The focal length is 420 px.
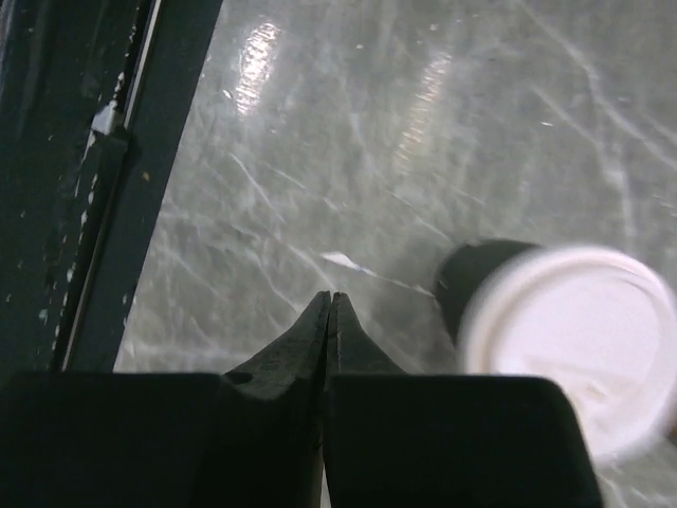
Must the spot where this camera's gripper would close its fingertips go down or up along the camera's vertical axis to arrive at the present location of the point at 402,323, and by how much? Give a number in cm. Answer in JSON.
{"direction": "down", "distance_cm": 2.9}

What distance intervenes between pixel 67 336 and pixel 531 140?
1.058ft

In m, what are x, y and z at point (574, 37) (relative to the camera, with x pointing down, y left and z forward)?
(-0.128, -0.137, 0.247)

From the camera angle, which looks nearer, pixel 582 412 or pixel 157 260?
pixel 582 412

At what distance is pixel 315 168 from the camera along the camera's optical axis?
25.5cm

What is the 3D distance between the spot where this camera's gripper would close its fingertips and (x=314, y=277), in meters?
0.12

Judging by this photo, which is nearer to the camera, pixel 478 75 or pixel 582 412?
pixel 582 412

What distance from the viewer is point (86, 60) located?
23.4 centimetres

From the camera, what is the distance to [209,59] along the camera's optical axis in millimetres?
240

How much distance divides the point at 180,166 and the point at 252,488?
0.776ft

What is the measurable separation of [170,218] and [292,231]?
0.07 meters

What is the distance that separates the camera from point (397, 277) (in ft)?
0.89

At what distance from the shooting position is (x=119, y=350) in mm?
271

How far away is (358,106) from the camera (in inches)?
9.79

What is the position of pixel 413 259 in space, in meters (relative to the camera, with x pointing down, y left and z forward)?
(0.005, -0.043, 0.268)

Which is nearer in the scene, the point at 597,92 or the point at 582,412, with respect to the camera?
the point at 582,412

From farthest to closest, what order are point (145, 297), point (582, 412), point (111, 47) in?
point (145, 297), point (111, 47), point (582, 412)

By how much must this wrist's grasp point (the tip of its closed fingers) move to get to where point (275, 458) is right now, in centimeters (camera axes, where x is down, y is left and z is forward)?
(1.0, 0.4, -9.3)

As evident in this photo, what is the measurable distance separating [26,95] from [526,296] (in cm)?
28.2

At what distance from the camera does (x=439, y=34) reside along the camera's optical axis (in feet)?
0.80

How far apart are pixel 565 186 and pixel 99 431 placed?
287mm

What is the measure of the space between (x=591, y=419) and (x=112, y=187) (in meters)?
0.28

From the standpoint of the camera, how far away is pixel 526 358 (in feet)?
0.51

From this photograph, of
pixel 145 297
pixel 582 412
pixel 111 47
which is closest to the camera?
pixel 582 412

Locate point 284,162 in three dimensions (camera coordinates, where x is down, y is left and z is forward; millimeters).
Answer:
(-54, 38, 253)

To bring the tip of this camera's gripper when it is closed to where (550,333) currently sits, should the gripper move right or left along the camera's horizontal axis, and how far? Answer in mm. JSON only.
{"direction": "right", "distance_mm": 81}

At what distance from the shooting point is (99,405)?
32mm
